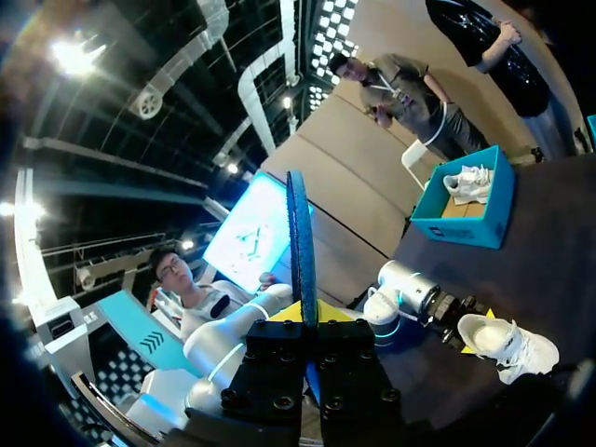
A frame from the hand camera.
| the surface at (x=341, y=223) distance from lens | 6.7 ft |
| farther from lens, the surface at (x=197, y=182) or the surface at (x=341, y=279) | the surface at (x=197, y=182) |
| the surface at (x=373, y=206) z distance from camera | 7.1 ft |
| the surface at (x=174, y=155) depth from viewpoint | 13.1 ft |
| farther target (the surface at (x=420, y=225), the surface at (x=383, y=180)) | the surface at (x=383, y=180) |
